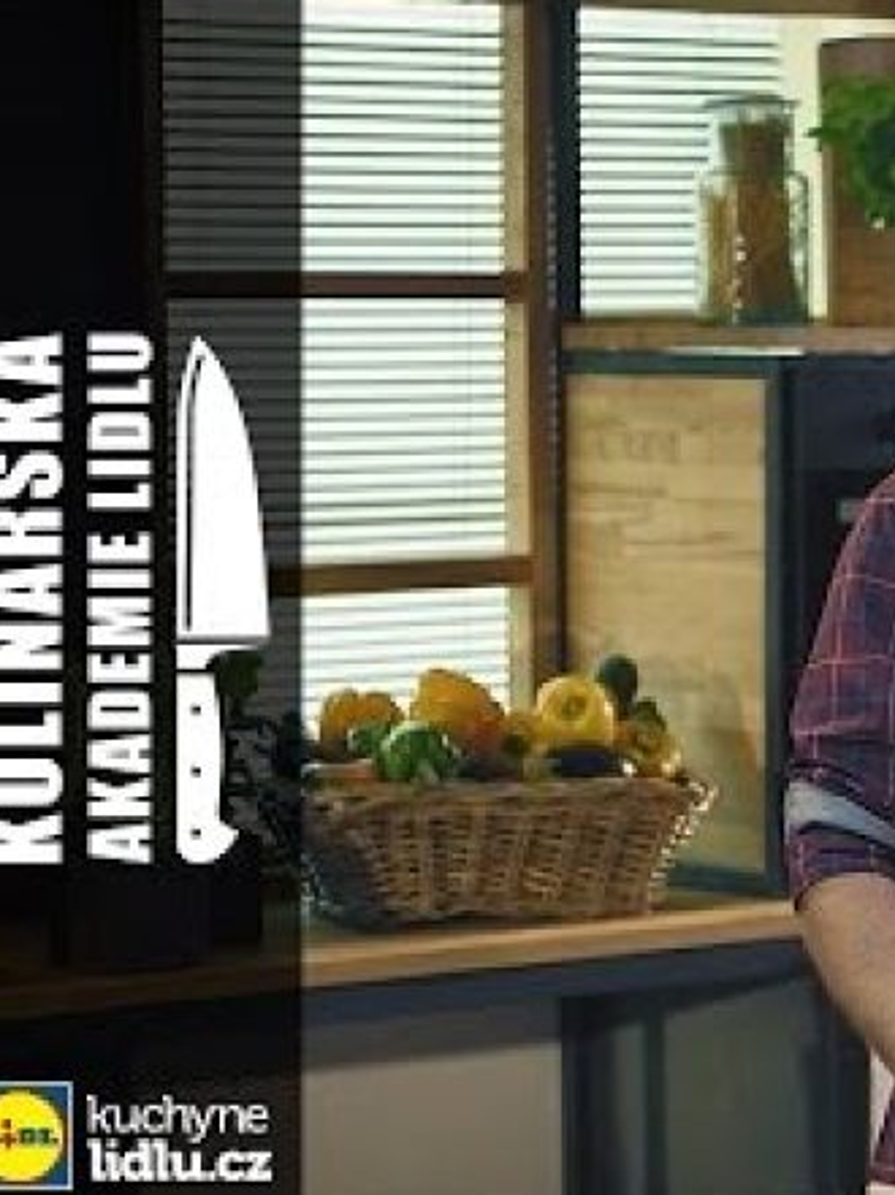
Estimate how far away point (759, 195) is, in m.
5.348
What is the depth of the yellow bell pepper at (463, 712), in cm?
504.7
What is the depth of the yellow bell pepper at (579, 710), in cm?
511.7
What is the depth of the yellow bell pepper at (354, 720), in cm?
507.0
